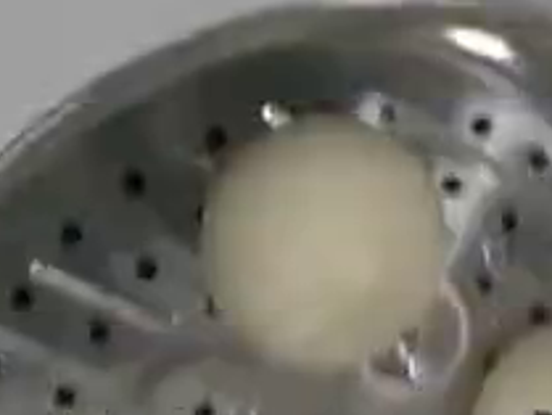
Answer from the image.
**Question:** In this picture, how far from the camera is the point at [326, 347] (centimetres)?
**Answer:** About 23.9 cm

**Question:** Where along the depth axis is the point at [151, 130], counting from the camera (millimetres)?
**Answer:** About 262 mm

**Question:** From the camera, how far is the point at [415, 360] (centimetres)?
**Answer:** About 28.9 cm

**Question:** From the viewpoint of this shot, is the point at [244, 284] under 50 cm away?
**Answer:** Yes

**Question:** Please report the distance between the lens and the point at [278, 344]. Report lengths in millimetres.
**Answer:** About 239 mm

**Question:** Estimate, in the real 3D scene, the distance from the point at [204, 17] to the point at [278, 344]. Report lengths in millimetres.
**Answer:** About 219 mm

